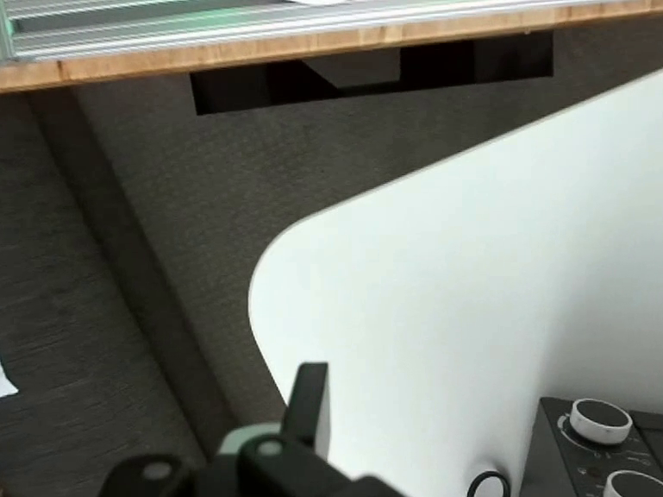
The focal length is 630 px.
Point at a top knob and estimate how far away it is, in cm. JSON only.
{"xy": [599, 419], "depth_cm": 44.6}
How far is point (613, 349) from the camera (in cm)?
52.1
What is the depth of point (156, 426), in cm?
95.8
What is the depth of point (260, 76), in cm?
110.0
